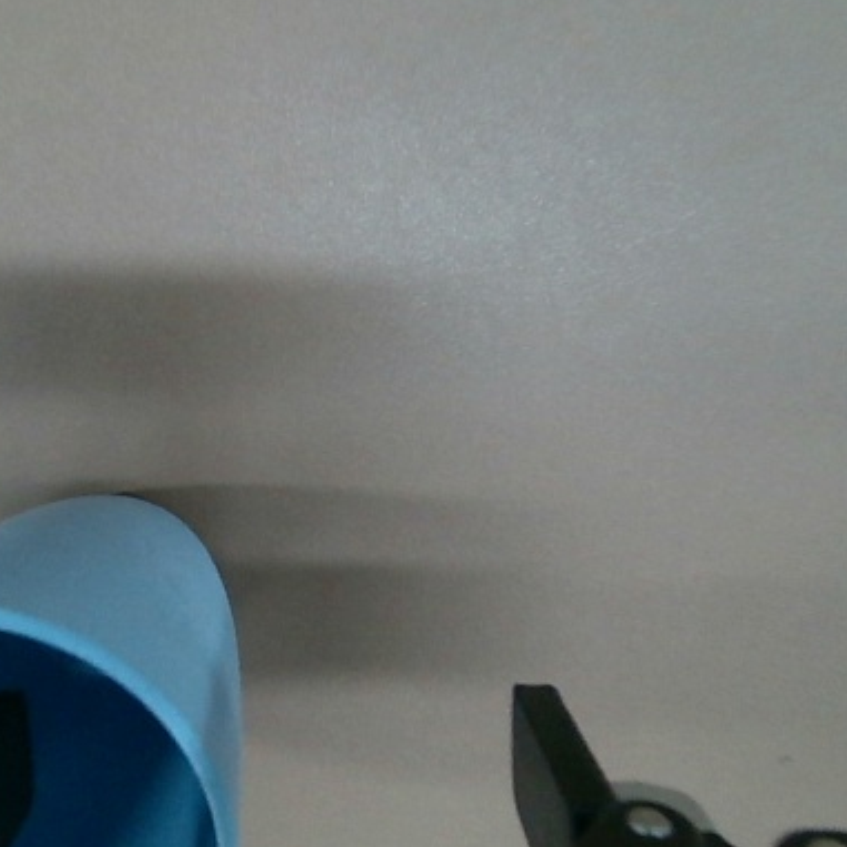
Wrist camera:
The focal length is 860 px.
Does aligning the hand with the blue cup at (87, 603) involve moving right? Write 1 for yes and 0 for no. 0
